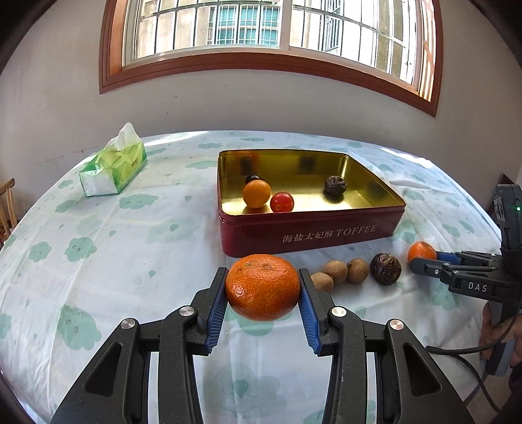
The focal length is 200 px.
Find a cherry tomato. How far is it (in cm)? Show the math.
Position in the image: (282, 201)
Edges: (270, 202), (294, 202)
Span in the image = 294 - 270 = 24 px
Actual span ≈ 3.0 cm
Depth = focal length · actual span / span in the image = 200 · 3.0 / 24 = 25.0 cm
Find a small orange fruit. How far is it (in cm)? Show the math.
Position in the image: (256, 193)
Edges: (246, 205), (265, 181)
Span in the image = √((265 - 246)² + (205 - 181)²) = 31 px
Actual span ≈ 3.9 cm
Depth = focal length · actual span / span in the image = 200 · 3.9 / 31 = 25.2 cm
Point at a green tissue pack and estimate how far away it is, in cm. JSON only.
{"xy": [112, 170], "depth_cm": 25.9}
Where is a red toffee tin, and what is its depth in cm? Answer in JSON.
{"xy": [310, 233], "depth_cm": 19.7}
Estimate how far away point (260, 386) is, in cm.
10.5
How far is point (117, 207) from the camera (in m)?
0.25
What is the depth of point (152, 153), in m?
0.43
